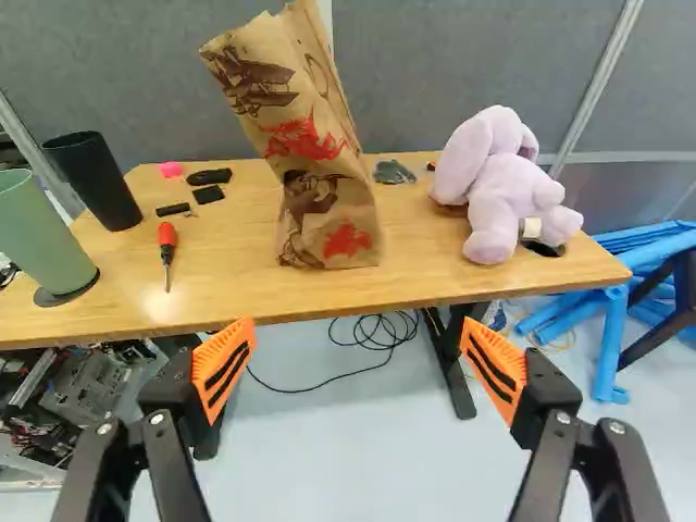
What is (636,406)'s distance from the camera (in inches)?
36.26

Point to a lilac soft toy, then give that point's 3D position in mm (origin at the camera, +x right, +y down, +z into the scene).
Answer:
(504, 201), at (239, -115, 423)

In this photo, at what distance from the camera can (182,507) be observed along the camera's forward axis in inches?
3.05

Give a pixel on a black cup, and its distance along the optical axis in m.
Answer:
(96, 179), 0.446 m

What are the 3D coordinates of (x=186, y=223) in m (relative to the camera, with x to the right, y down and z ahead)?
(-0.356, -0.101, 0.536)

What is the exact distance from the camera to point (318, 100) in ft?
0.859

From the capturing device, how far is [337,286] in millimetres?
409

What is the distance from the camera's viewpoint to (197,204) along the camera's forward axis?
1.936 ft

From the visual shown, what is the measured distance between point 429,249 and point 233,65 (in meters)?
0.377

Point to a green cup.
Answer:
(42, 235)

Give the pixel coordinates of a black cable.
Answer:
[294,392]

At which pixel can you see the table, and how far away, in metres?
(423, 255), 0.464 metres

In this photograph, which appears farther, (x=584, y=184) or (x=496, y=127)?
(x=584, y=184)

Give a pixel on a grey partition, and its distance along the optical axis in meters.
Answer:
(468, 54), 0.796 meters

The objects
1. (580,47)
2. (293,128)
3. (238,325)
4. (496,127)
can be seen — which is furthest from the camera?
(580,47)

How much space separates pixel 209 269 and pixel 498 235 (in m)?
0.476

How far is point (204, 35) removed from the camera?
0.674 metres

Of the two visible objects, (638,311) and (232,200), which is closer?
(232,200)

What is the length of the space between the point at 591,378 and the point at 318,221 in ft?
4.111

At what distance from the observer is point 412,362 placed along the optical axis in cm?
104.7

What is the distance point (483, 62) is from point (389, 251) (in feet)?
2.612

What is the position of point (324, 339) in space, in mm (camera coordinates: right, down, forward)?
(-143, 293, 1122)

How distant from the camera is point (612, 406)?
0.926 meters
